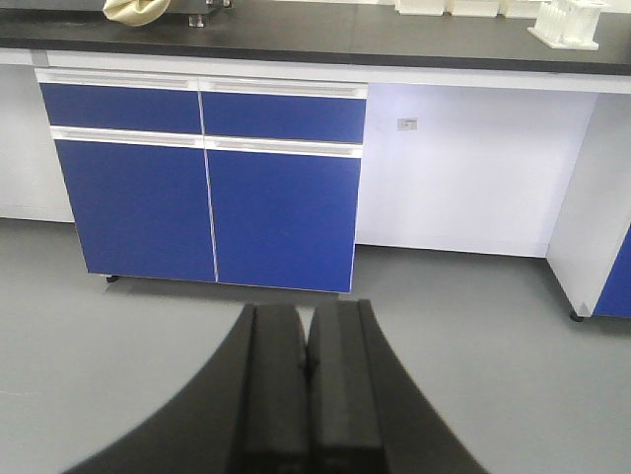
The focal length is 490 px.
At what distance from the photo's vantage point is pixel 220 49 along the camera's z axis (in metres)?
1.063

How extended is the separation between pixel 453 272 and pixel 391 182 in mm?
365

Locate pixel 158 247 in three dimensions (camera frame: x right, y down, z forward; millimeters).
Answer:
(-410, 88, 1373)

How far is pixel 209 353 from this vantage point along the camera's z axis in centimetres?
129.7

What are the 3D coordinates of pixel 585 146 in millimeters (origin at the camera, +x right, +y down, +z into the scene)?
(816, -202, 1422)

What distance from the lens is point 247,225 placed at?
1.308 meters

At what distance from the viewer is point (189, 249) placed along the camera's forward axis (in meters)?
1.366

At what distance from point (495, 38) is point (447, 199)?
551mm

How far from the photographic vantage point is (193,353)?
1.295 metres

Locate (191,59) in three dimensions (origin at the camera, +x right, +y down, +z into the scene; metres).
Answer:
(-0.250, -0.348, 1.086)

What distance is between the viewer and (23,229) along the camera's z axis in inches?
70.31

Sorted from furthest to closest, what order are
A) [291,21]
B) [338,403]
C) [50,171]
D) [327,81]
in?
[50,171] > [291,21] > [327,81] > [338,403]

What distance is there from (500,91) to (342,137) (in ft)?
1.810

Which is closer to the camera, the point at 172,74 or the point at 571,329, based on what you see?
the point at 172,74

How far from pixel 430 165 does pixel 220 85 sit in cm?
73.5

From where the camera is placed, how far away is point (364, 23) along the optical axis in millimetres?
1336

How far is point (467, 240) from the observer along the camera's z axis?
165.7cm

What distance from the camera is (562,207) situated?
1540mm

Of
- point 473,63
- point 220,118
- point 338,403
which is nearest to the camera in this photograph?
point 338,403

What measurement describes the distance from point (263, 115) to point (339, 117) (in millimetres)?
179

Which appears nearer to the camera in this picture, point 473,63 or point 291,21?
point 473,63

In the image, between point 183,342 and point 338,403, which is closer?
point 338,403

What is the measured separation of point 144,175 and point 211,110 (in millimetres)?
265
